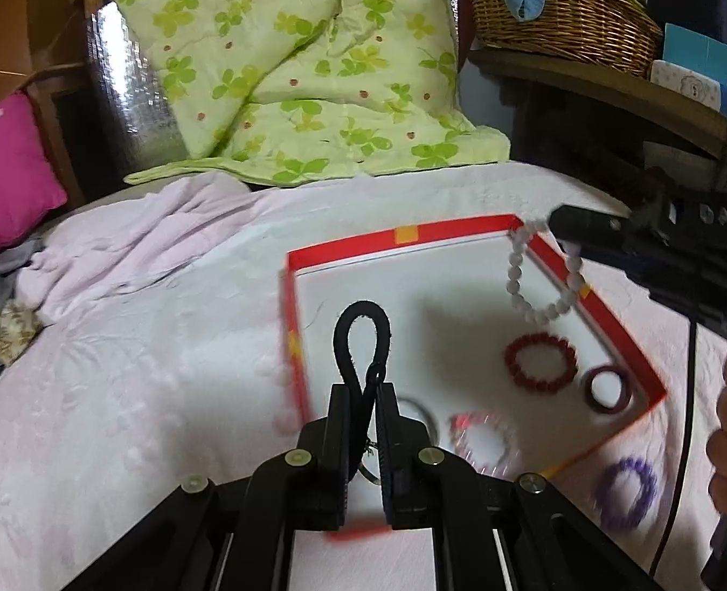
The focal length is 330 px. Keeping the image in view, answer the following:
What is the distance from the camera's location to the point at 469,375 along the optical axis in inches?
9.12

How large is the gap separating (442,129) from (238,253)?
55.1cm

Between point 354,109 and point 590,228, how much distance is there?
0.66 metres

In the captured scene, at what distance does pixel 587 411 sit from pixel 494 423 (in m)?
0.08

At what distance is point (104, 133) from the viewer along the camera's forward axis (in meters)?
0.64

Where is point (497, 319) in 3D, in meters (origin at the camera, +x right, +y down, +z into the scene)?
(0.116, 0.020, 0.271)

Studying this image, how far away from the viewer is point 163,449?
202 millimetres

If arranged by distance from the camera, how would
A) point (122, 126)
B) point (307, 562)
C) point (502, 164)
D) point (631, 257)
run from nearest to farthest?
point (631, 257), point (307, 562), point (502, 164), point (122, 126)

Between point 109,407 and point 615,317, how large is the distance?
46.5cm

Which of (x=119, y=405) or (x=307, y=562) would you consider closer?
(x=307, y=562)

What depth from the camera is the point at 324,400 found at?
226mm

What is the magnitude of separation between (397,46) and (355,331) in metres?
0.77

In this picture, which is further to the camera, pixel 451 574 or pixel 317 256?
pixel 317 256

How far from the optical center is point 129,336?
0.30m

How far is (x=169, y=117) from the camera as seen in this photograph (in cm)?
66.7

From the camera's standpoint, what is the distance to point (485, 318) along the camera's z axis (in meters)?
0.27

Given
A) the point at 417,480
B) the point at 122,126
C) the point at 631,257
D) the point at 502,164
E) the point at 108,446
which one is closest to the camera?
the point at 417,480

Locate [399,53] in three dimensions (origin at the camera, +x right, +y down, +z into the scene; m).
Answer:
(0.093, -0.609, 0.665)

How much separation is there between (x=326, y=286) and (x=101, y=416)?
0.26 meters

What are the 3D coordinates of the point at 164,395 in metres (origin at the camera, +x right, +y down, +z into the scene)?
(-0.172, 0.085, 0.240)

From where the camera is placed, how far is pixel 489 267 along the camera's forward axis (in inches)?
12.75

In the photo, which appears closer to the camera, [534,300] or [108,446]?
[108,446]

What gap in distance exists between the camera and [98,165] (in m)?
0.64
